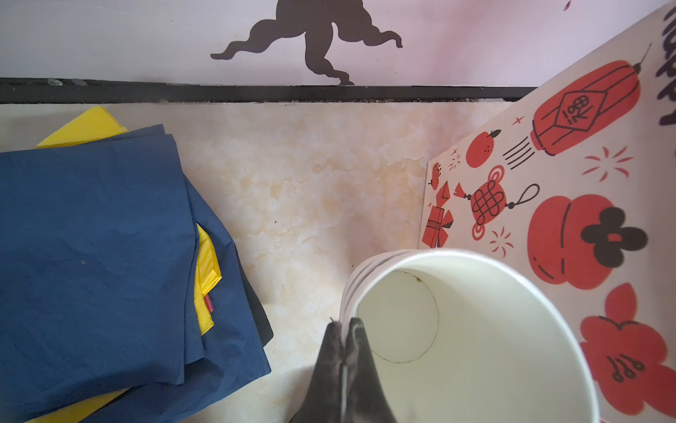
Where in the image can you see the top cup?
(475,330)

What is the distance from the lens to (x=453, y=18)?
315 millimetres

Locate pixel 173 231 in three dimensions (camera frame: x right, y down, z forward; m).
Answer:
(-0.156, 0.026, 0.218)

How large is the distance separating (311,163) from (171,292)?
19.9 centimetres

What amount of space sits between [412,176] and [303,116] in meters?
0.176

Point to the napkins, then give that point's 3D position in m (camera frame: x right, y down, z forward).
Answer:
(92,238), at (-0.224, 0.031, 0.212)

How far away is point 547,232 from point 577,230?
0.66 inches

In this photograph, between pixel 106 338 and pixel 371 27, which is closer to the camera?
pixel 106 338

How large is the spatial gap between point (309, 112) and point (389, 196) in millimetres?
158

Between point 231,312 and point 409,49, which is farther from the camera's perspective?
point 409,49

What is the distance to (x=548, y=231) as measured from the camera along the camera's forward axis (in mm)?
164

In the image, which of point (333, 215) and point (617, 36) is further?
point (333, 215)

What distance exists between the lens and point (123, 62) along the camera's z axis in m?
0.289

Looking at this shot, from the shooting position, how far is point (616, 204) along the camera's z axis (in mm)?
134

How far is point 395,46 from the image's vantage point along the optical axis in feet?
1.108

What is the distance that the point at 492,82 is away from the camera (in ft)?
1.432

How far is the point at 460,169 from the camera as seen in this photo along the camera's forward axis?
0.869 feet

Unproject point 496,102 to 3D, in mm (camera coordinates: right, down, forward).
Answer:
(267, -159, 410)

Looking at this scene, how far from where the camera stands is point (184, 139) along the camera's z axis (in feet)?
0.961
